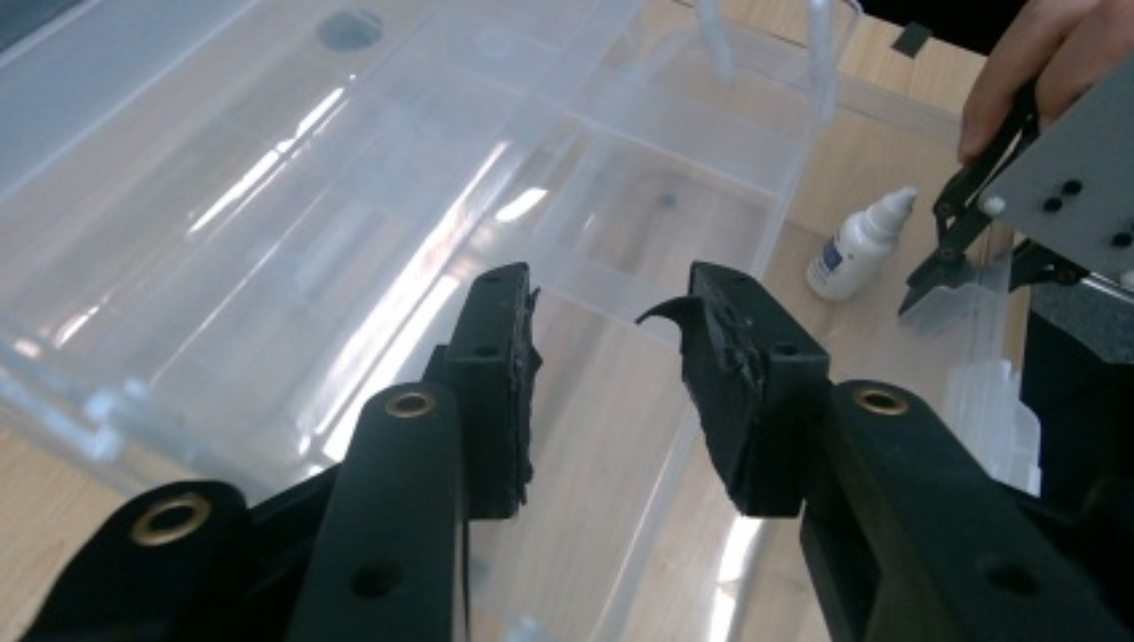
The small white dropper bottle lies at roughly 31 centimeters from the camera.
Side to side, the width of the small white dropper bottle is about 3 centimeters.
